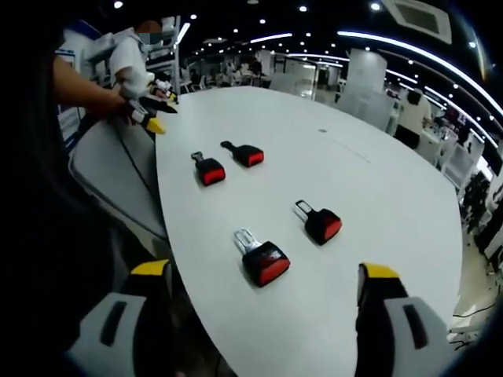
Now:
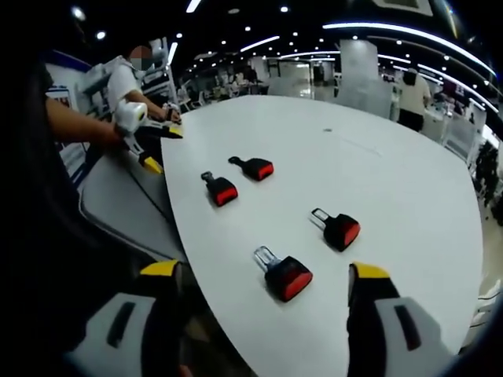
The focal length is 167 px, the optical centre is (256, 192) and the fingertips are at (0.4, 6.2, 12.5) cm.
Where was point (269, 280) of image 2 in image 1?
[246, 263]
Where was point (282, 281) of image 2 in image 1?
[259, 266]
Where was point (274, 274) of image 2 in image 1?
[252, 257]
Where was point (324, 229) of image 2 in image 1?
[305, 221]
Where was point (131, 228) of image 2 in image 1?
[116, 194]
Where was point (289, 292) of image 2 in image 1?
[265, 277]
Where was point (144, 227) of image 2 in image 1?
[128, 196]
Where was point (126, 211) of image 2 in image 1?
[113, 177]
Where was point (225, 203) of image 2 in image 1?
[211, 184]
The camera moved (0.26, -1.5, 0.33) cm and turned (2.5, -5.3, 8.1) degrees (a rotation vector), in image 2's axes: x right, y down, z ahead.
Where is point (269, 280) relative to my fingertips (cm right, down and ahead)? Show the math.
Match in image 1: (246, 263)
Lens distortion: too large to triangulate
Estimated depth ~ 19.1 cm
Right of the camera ~ 1.6 cm
Down from the camera ~ 11.3 cm
From the fingertips = (right, down, depth) - fingertips = (1.6, 11.3, 19.1) - (0.4, 6.2, 12.5) = (1.2, 5.1, 6.6) cm
Between the fingers? no
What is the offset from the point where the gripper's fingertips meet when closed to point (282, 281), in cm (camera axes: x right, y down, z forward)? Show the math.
Match in image 1: (259, 266)
Lens distortion: too large to triangulate
Estimated depth ~ 17.8 cm
Right of the camera ~ 3.1 cm
Down from the camera ~ 10.8 cm
From the fingertips = (right, down, depth) - fingertips = (3.1, 10.8, 17.8) - (0.4, 6.2, 12.5) = (2.7, 4.6, 5.3) cm
Between the fingers? no
